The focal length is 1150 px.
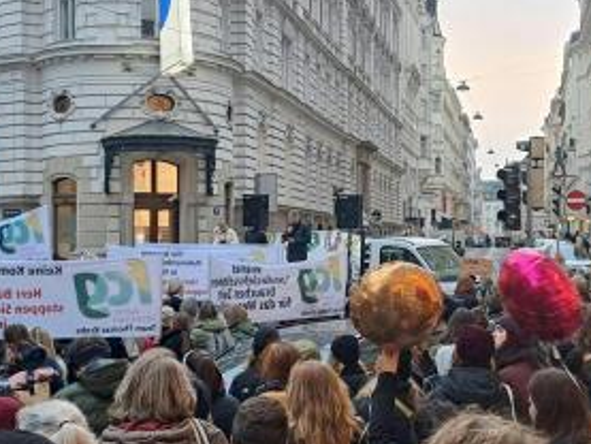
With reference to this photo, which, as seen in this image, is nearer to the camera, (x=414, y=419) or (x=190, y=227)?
(x=414, y=419)

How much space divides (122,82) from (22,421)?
98.2ft

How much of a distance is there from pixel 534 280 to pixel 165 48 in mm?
24864

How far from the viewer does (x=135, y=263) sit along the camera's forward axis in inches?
413

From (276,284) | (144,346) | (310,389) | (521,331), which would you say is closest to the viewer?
(310,389)

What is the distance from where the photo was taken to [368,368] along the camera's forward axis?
7974mm

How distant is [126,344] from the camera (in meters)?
11.5

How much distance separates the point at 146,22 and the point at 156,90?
2.16 metres

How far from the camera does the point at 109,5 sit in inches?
1321

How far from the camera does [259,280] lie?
13244 millimetres

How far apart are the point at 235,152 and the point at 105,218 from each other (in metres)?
5.52

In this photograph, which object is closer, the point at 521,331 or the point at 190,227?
the point at 521,331

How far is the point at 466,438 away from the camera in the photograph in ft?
9.52

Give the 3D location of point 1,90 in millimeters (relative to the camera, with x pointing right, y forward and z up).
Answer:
(-9171, 36008, 4094)

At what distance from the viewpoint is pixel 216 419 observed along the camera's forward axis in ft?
21.0

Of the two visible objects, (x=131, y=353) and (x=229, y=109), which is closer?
(x=131, y=353)

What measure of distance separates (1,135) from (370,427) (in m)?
32.5

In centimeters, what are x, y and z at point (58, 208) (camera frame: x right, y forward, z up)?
(-717, 3507, 43)

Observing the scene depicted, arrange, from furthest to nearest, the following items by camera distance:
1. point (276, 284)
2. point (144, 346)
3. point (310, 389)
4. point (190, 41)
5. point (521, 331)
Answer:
point (190, 41), point (276, 284), point (144, 346), point (521, 331), point (310, 389)

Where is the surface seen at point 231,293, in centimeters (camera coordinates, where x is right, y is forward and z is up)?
(-72, 1301, -80)

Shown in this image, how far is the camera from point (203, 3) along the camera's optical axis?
115 feet

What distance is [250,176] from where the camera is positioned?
125 feet

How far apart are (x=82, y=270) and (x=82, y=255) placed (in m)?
9.89
